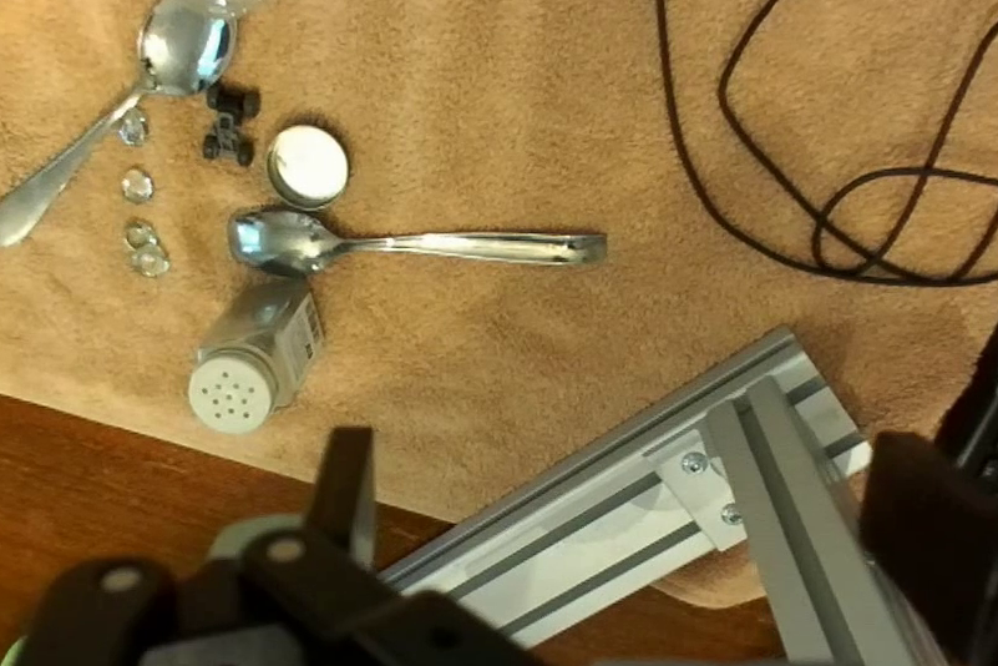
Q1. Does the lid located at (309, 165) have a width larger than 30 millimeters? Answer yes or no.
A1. Yes

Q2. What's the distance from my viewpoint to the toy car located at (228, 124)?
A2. Approx. 46.5 centimeters

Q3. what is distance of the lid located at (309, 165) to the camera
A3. Approx. 48.1 centimeters

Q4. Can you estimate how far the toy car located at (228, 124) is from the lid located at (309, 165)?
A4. Approx. 4.5 centimeters

